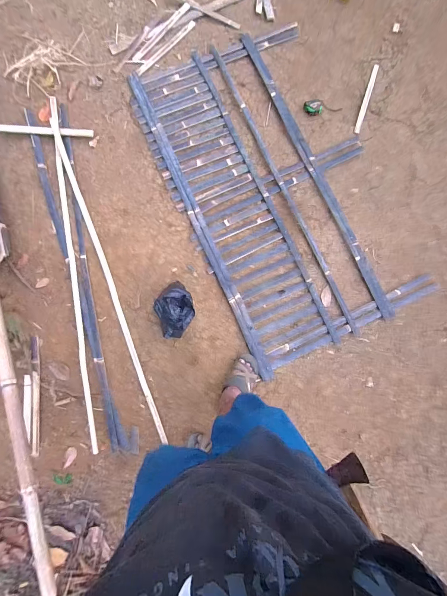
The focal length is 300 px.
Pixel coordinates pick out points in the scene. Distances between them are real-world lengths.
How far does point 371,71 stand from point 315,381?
151.8 centimetres

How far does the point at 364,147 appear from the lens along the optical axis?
1.408 metres

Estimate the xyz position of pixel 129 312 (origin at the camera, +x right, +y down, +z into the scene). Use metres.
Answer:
(-0.393, 0.061, 1.238)

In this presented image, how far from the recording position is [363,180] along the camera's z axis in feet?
4.550

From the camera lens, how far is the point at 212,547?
0.784 ft

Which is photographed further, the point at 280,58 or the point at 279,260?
the point at 280,58

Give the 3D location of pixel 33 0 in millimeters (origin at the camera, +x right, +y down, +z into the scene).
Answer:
(-905, -1417, 1410)

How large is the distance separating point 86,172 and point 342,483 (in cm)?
142.7

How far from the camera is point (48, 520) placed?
1.166m

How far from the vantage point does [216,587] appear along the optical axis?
20.7 cm

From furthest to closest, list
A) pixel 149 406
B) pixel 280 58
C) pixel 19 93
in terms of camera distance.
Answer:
pixel 280 58
pixel 19 93
pixel 149 406

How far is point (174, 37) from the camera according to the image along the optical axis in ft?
4.649

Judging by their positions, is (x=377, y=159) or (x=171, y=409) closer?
(x=171, y=409)

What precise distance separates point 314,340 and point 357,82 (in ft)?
4.193

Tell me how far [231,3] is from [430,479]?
2.316 m

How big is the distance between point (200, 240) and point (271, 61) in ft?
3.225

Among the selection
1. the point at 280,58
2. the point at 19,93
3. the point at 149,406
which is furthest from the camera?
the point at 280,58

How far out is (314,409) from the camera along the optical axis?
1218 mm

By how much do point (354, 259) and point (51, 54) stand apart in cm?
164.6

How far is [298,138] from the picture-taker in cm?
139.1

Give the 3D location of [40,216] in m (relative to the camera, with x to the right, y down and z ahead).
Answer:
(-0.781, -0.348, 1.263)

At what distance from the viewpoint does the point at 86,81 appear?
1.363 metres

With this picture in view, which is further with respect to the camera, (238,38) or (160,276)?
(238,38)
